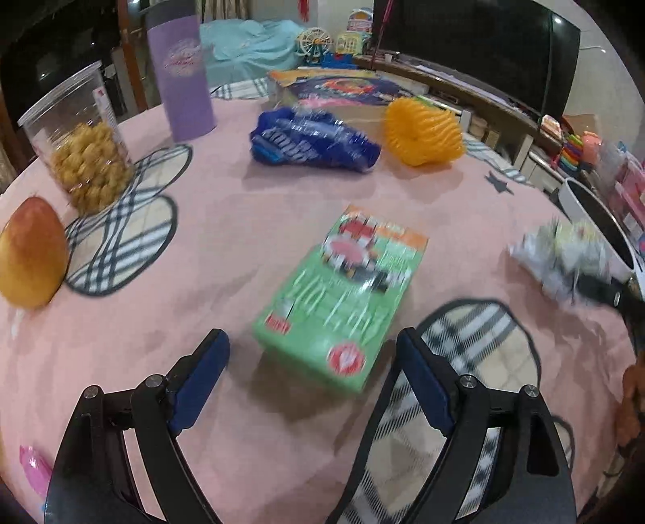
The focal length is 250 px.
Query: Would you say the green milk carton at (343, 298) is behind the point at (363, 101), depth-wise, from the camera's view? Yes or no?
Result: No
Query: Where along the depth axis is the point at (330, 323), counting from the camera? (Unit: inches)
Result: Close to 3.7 inches.
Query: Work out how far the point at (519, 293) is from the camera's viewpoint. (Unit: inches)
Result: I'd estimate 5.3 inches.
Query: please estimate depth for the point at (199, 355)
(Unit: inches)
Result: 3.5 inches or so.
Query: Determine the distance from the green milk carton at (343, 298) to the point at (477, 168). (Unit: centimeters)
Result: About 25.7 centimeters.
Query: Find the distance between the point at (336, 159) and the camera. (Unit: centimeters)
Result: The depth is 18.5 centimeters.
